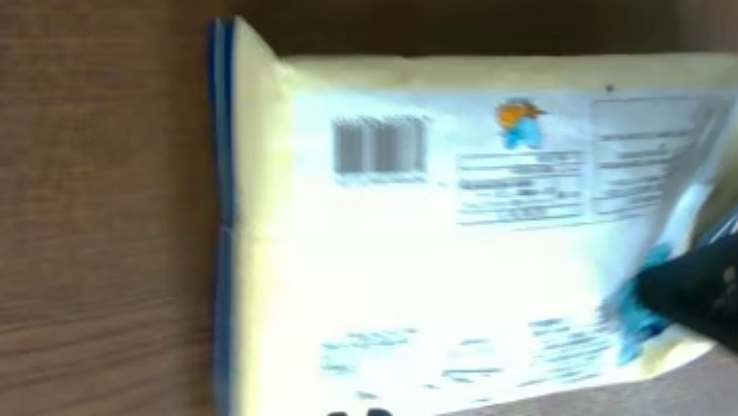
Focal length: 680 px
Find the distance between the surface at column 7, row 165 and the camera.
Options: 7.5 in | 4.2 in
7.5 in
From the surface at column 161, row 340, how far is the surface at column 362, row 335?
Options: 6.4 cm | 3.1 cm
6.4 cm
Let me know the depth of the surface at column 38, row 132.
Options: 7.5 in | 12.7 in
7.5 in
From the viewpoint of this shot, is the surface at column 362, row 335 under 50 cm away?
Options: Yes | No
Yes
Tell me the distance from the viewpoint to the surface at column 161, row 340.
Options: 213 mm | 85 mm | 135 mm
213 mm
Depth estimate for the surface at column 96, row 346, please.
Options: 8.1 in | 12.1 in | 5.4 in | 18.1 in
8.1 in
